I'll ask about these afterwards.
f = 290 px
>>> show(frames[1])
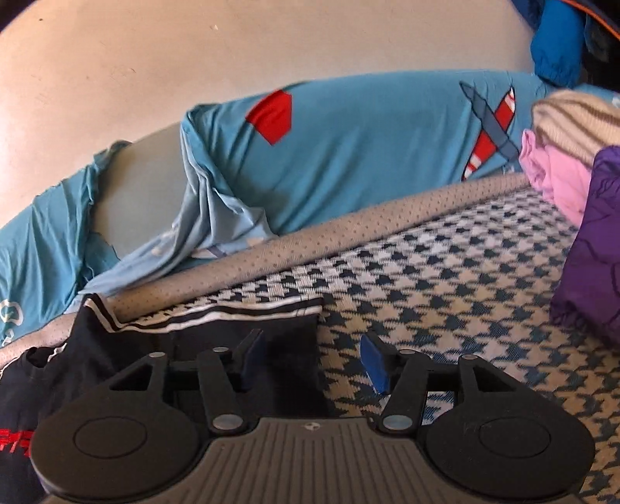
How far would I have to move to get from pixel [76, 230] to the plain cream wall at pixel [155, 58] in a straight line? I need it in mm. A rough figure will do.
235

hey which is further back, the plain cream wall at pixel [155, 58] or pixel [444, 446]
plain cream wall at pixel [155, 58]

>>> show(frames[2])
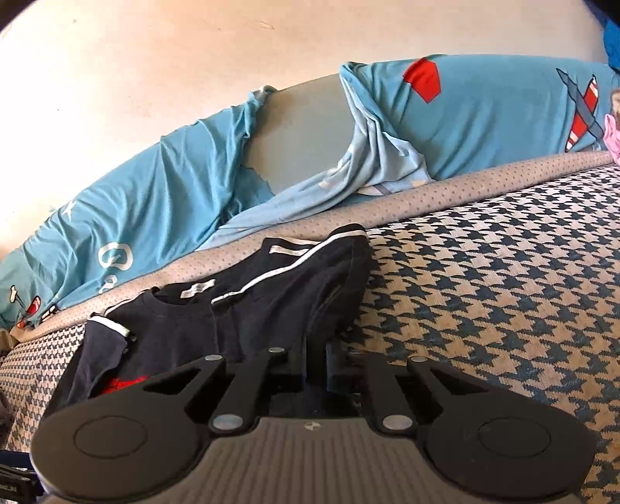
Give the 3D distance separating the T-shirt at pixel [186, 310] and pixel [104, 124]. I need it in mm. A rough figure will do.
355

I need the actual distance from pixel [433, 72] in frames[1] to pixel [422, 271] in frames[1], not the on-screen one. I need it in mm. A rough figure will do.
275

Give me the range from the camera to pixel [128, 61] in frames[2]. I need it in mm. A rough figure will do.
285

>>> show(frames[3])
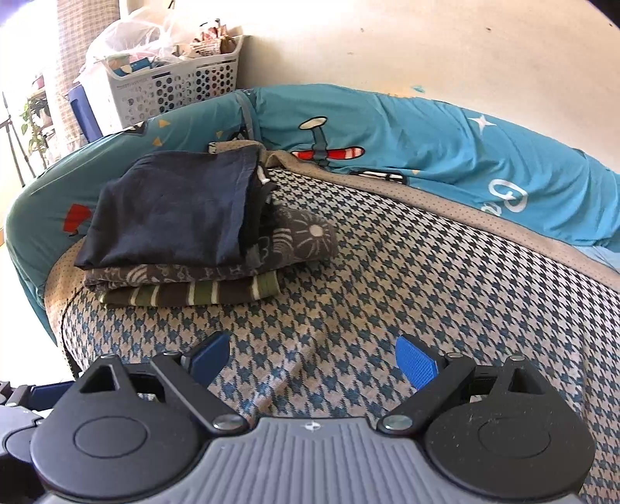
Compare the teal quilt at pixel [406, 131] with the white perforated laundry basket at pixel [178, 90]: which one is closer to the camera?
teal quilt

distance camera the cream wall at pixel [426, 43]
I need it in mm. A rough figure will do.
400

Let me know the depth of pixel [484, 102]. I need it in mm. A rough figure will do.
405

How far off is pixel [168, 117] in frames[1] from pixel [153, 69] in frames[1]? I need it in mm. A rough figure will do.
75

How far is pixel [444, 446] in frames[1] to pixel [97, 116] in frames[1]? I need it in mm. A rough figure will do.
454

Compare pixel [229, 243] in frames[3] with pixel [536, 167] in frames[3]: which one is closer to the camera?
pixel [229, 243] in frames[3]

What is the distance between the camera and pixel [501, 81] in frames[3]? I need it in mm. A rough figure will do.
360

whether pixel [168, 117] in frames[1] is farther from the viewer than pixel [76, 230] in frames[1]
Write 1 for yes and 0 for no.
1

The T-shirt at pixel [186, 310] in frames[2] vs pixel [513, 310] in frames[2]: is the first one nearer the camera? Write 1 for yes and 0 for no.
0

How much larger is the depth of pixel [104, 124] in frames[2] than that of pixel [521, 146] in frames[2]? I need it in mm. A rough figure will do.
57

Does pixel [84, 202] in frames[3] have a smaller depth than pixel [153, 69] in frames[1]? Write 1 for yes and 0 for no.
0

